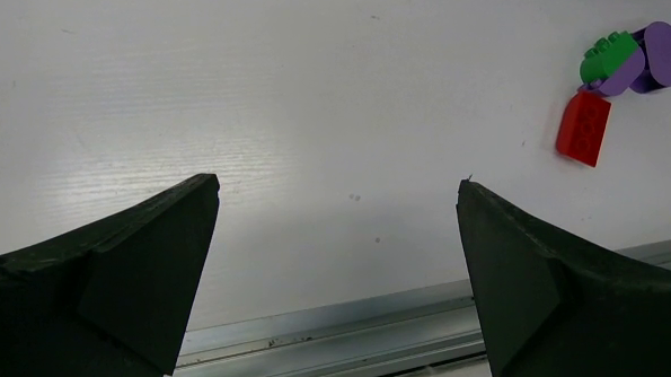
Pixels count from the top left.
Question: If the gripper must move toward the red lego located at <584, 120>, should it shift right or left in the camera image?
A) right B) left
Answer: A

Question: Suppose the red lego located at <584, 120> were carried across to the other side of the gripper. Would the gripper then be to the right of it, as the camera sees it?
A) no B) yes
Answer: B

Question: If you scatter-plot the objects' pixel coordinates on matplotlib's default y-up axes without inverting them, which of the green lego located at <609, 54> or the red lego located at <584, 120> is plotted higher?
A) the red lego B) the green lego
Answer: A

